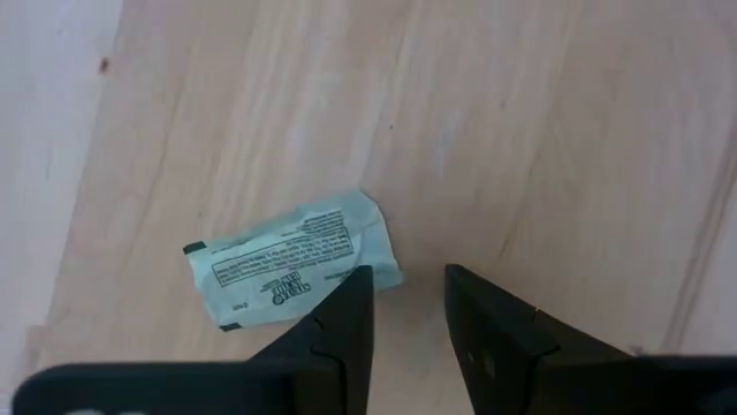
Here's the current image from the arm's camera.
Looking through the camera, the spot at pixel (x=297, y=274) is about 105 mm away.
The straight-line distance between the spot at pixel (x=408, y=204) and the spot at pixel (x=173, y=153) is 71 mm.
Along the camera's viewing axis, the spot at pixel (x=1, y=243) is 120 mm out.
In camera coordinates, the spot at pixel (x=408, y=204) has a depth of 100 mm.
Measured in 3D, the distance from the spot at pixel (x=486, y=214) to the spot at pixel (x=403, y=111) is 35 mm.
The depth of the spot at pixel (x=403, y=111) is 99 mm.
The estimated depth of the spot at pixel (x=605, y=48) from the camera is 90 mm.
